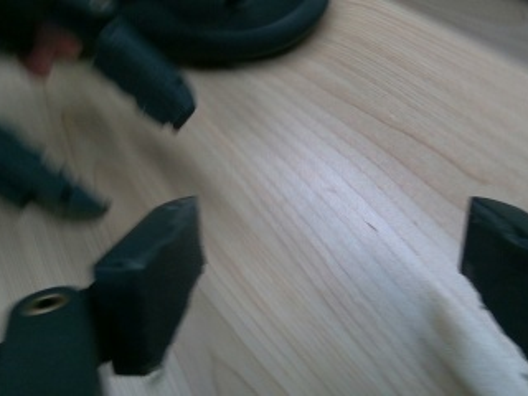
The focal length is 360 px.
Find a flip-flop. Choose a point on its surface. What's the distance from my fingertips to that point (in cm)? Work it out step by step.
Where the fingertips would meet: pixel (331, 218), depth ≈ 11.2 cm
Flip-flop: pixel (202, 30), depth ≈ 20.4 cm
Ahead = object depth - fingertip depth = 20.4 - 11.2 = 9.2 cm
Right of the fingertips ≈ -6.6 cm
Down from the fingertips ≈ -10.2 cm
Total distance = √(ahead² + right² + down²) = √(9.2² + (-6.6)² + (-10.2)²) = 15.2 cm
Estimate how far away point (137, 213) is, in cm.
17.4
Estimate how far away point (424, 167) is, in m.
0.157
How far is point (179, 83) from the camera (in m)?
0.134
